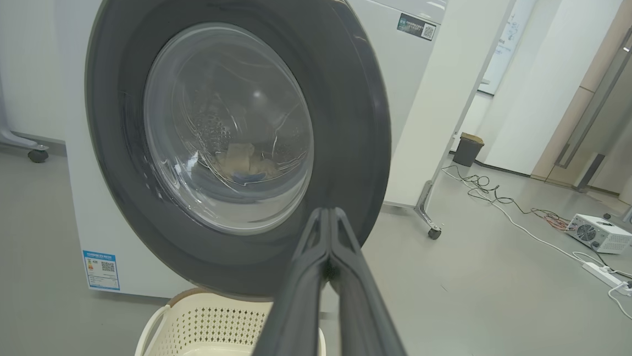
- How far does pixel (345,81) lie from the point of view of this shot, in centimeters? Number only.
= 28.1
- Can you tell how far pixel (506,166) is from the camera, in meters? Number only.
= 3.504
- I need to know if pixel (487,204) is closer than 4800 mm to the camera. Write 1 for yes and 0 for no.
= 1
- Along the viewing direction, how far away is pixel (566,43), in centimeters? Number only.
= 283.5
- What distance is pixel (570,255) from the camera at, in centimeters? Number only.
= 150.1
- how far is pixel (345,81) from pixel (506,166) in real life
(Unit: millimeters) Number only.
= 4121
